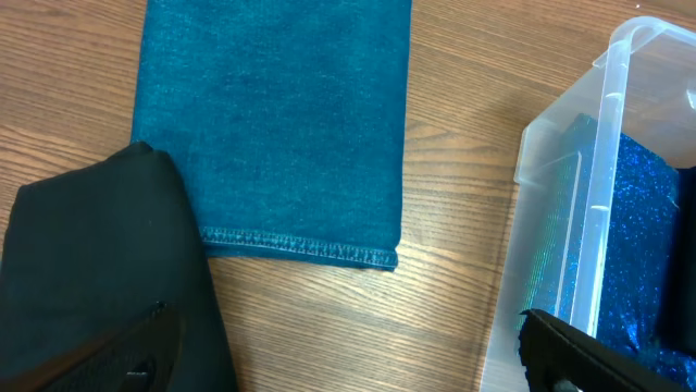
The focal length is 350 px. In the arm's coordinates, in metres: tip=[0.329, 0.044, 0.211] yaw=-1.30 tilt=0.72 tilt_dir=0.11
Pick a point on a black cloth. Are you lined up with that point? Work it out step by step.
Black cloth: pixel (104, 256)
Spot straight below the gripper: (312, 297)
Offset right in the image ≈ -0.140 m
Offset up in the image ≈ 0.026 m
Image right, in the arm's axes = (cos(yaw), sin(yaw)) = (cos(-1.30), sin(-1.30)) = (0.267, -0.964)
Image up, in the arm's axes = (-sin(yaw), cos(yaw)) = (0.964, 0.267)
Move = offset right × image right + offset up × image up = -0.140 × (0.267, -0.964) + 0.026 × (0.964, 0.267) = (-0.012, 0.142) m
New position = tip + move = (0.329, 0.044) + (-0.012, 0.142) = (0.317, 0.186) m
Length of the move = √((-0.012)² + 0.142²) = 0.143 m
Lined up (within 0.02 m)? 0.143 ≥ 0.02, so no
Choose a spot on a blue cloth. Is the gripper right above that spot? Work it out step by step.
Blue cloth: pixel (272, 97)
Spot straight below the gripper: (312, 297)
Offset right in the image ≈ -0.040 m
Offset up in the image ≈ 0.156 m
Image right, in the arm's axes = (cos(yaw), sin(yaw)) = (cos(-1.30), sin(-1.30)) = (0.267, -0.964)
Image up, in the arm's axes = (-sin(yaw), cos(yaw)) = (0.964, 0.267)
Move = offset right × image right + offset up × image up = -0.040 × (0.267, -0.964) + 0.156 × (0.964, 0.267) = (0.140, 0.080) m
New position = tip + move = (0.329, 0.044) + (0.140, 0.080) = (0.469, 0.124) m
Length of the move = √(0.140² + 0.080²) = 0.161 m
Lined up (within 0.02 m)? 0.161 ≥ 0.02, so no
